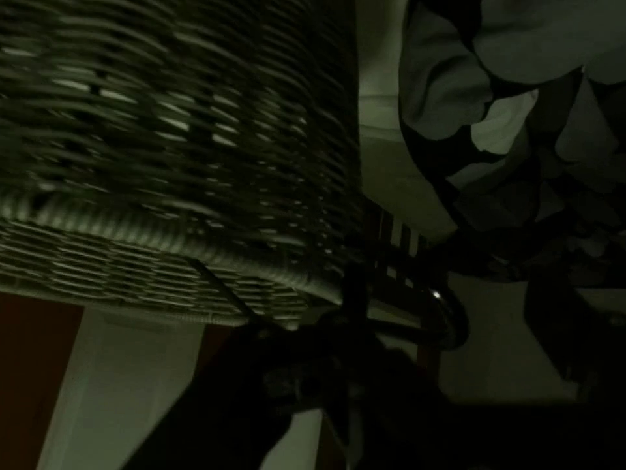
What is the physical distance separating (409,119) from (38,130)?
28.6 centimetres

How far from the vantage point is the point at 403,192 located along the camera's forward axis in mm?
757

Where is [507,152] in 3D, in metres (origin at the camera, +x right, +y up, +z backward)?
(0.175, 0.074, -0.417)

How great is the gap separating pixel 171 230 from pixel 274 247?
0.124 feet

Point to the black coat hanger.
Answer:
(222,288)

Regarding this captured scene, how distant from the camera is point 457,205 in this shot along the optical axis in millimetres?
542

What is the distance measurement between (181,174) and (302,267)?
54mm

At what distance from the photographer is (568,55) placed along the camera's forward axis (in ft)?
0.895

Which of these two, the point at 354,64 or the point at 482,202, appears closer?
the point at 354,64

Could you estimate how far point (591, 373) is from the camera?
101 mm

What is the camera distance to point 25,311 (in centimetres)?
43.9

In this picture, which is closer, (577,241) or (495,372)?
(577,241)

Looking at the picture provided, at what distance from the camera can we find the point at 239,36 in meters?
0.185

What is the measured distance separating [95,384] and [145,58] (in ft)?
4.253

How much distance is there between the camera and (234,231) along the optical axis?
0.161 meters

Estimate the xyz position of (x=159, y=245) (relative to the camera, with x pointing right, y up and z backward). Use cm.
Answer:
(-4.5, -0.3, -14.6)

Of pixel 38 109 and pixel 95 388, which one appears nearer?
pixel 38 109

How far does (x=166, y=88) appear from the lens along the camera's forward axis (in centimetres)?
16.3
